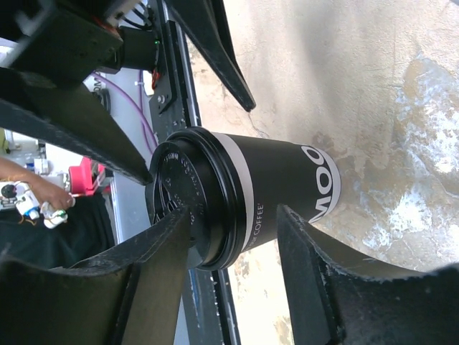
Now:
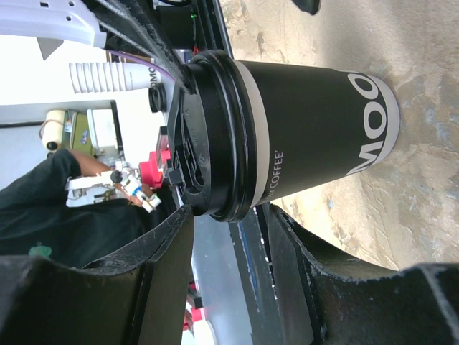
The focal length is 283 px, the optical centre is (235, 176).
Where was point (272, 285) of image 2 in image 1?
[216, 302]
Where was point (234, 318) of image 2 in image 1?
hidden
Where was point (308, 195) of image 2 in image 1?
hidden
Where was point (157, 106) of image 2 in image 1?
[102, 110]
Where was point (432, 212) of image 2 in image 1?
hidden
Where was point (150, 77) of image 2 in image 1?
[95, 82]
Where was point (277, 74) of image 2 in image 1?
[257, 149]
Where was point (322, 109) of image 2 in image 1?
[287, 178]
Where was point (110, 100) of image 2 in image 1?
hidden
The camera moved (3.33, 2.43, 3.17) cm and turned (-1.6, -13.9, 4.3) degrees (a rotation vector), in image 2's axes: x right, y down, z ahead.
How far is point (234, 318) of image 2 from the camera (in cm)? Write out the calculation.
In image 1: hidden, so can't triangulate
Depth ~ 53.2 cm
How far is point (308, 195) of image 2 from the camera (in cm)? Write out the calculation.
In image 1: hidden, so can't triangulate
Depth ~ 26.1 cm
